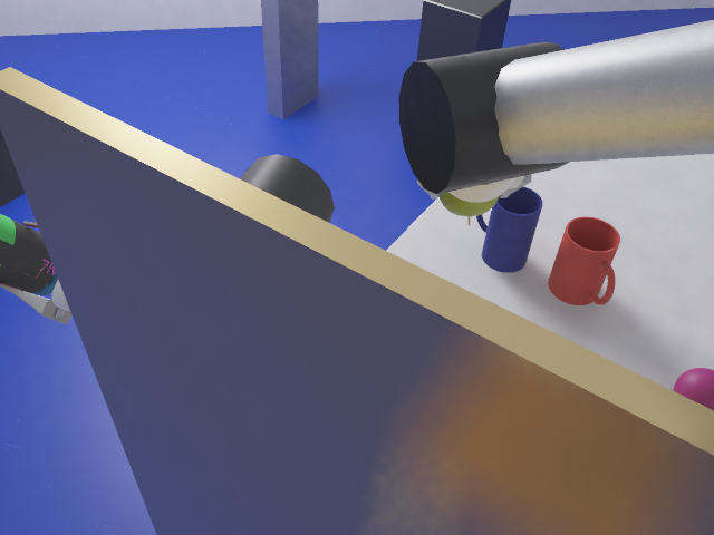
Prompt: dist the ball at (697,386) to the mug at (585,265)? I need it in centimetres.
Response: 21.1 cm

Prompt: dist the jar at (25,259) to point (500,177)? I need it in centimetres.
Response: 59.9 cm

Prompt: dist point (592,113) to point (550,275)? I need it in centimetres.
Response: 70.3 cm

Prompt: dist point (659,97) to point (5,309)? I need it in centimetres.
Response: 214.7 cm

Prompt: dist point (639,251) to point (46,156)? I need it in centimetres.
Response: 92.7 cm

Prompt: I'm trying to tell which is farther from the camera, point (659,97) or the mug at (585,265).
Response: the mug at (585,265)

